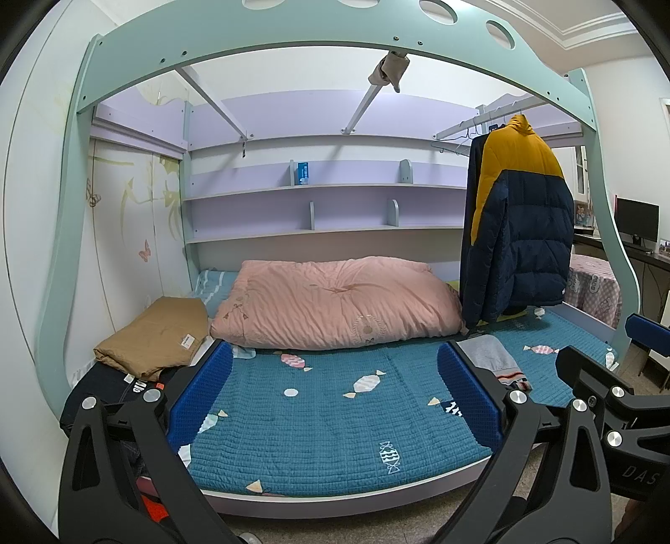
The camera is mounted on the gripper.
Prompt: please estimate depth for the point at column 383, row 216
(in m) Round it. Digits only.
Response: 1.43

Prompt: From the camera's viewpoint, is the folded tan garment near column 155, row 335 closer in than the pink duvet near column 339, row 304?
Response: Yes

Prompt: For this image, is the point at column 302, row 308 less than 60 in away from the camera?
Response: Yes

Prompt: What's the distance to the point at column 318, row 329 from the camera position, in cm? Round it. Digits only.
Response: 89

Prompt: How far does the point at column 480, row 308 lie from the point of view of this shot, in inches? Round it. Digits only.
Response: 32

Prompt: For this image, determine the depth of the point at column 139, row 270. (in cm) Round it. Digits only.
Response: 85

